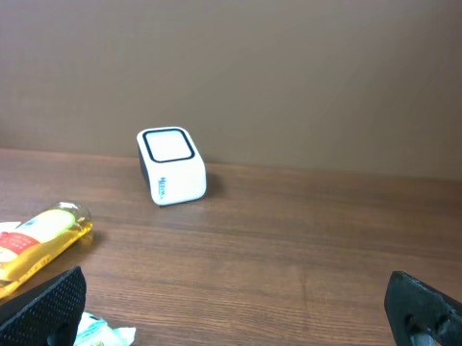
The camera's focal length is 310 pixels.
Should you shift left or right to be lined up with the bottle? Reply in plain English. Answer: Left, judging by the image.
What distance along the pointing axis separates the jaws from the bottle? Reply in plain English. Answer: Approximately 16.8 cm.
